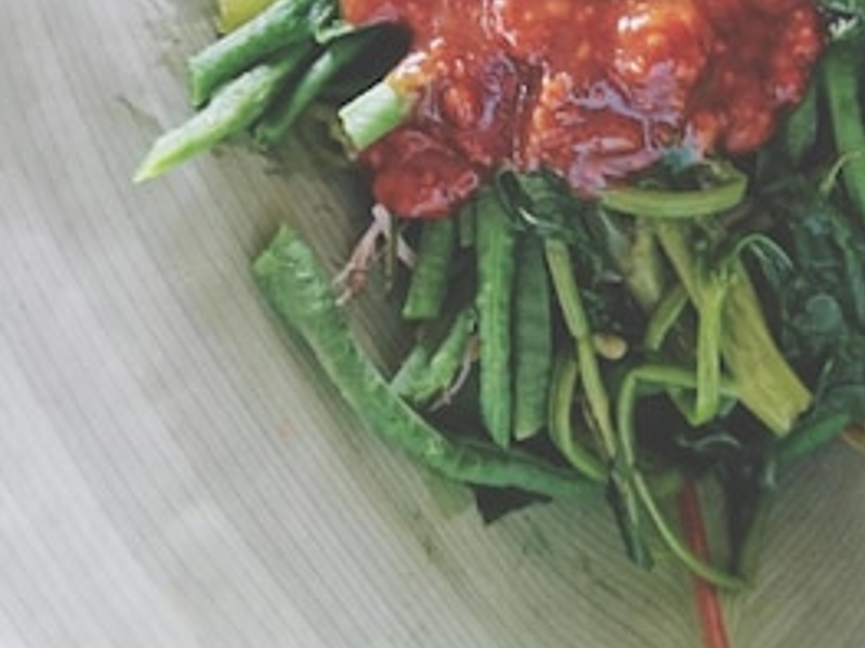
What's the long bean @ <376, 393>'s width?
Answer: 0.007 m
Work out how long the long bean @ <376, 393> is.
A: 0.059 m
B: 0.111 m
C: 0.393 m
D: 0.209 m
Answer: A: 0.059 m
